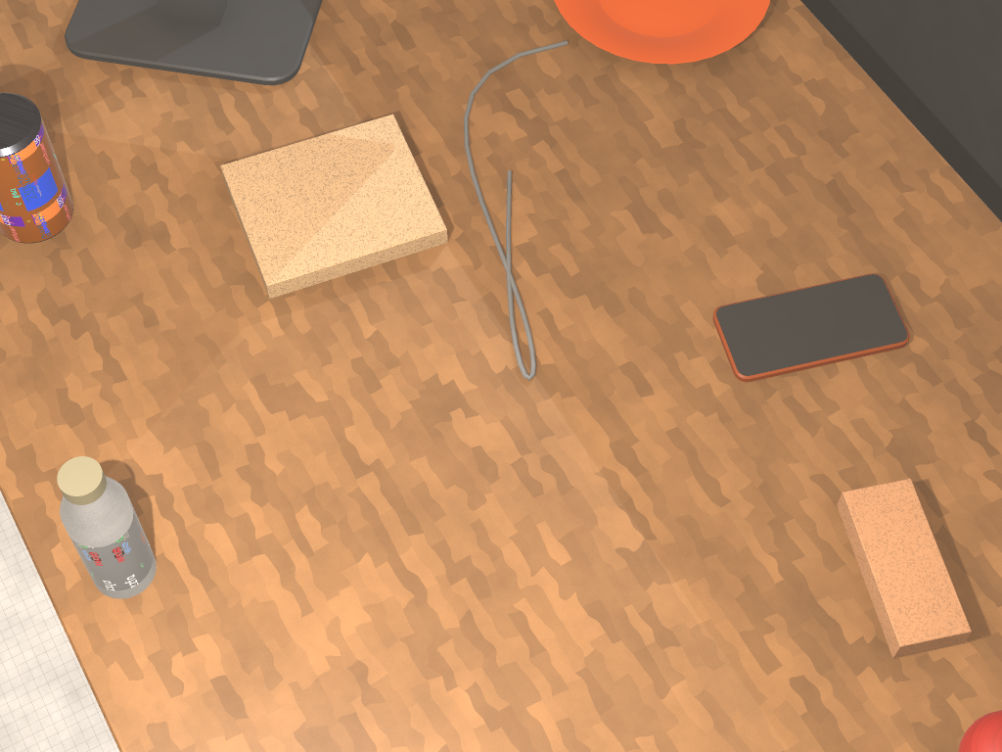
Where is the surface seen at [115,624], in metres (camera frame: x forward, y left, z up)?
(1.163, 0.282, -0.182)

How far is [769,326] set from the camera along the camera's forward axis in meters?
1.291

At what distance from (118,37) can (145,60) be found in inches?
1.51

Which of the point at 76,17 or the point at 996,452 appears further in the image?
the point at 76,17

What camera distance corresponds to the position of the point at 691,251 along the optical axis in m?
1.340

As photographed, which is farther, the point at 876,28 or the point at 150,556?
the point at 876,28

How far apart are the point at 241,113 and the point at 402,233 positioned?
0.210 m

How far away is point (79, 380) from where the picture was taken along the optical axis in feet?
4.168

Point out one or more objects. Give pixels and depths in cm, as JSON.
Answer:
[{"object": "box", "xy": [333, 206], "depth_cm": 133.6}]

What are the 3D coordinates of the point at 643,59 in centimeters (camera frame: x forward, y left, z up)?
(142.8, -12.8, 28.5)

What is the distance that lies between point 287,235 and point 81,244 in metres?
0.177

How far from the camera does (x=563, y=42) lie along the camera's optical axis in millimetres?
1455

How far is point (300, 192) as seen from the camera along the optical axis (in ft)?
4.408

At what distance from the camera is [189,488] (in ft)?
4.007

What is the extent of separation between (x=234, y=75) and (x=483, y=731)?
644 mm

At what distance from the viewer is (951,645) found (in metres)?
1.157

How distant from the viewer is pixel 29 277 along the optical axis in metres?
1.321

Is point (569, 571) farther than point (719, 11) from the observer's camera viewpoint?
No
